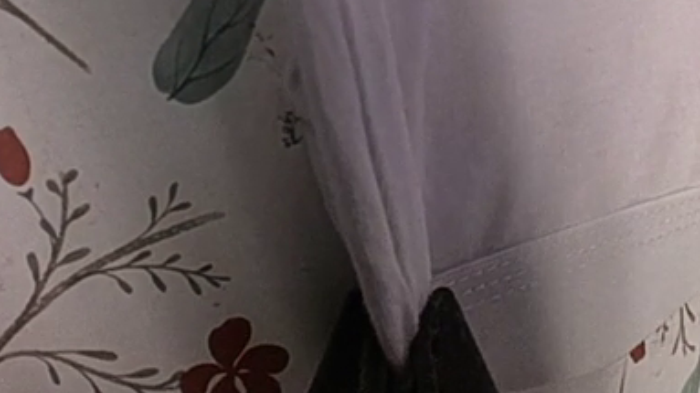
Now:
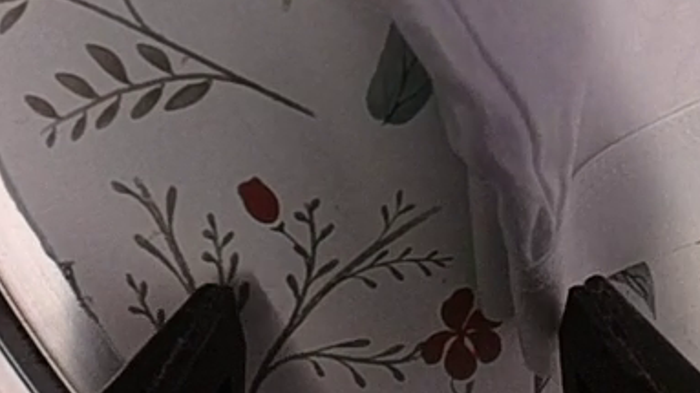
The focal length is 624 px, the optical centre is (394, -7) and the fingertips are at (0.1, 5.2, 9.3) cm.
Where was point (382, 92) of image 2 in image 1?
[174, 61]
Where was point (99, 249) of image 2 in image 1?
out of view
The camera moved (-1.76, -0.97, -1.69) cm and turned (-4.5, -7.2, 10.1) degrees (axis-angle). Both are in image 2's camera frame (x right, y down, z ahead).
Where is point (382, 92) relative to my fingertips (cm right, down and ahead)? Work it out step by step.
In image 1: (174, 61)
Lens distortion: small
With the camera's turn undone = (174, 61) rotated by (4.5, 7.2, -10.1) degrees = (270, 40)
Disparity in x = 270 - 382 = -112 px
Pixels from centre = 270 - 394 = -124 px
Depth = (focal length × move right - pixels from centre × move ahead) / disparity = (624 × (-1.76) - (-124) × (-1.69)) / (-112) = (-1098.24 - 209.56) / (-112) = -1307.8 / (-112) = 11.7 cm
Right of the camera = (x - centre x) × depth / focal length = (382 - 394) × 11.7 / 624 = -0.2 cm
Down from the camera = (y - centre y) × depth / focal length = (92 - (-7)) × 11.7 / 624 = 1.9 cm
From the fingertips = (right, down, depth) - fingertips = (-0.2, 1.9, 11.7) - (0.1, 5.2, 9.3) = (-0.3, -3.3, 2.4) cm
Between the fingers? no
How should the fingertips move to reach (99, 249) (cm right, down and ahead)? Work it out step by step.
In image 1: out of view, so can't triangulate
Estimated depth ≈ 9.0 cm
Right of the camera ≈ -4.9 cm
Down from the camera ≈ 4.2 cm
From the fingertips = (right, down, depth) - fingertips = (-4.9, 4.2, 9.0) - (0.1, 5.2, 9.3) = (-5.0, -1.0, -0.3) cm
Between the fingers? no
